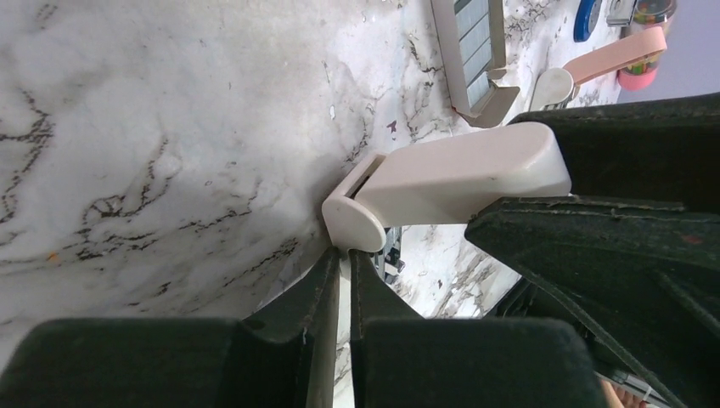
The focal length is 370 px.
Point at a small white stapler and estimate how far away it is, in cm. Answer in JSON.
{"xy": [458, 174], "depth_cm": 8.9}
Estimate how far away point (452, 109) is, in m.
0.199
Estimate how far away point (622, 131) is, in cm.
8.5
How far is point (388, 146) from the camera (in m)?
0.166
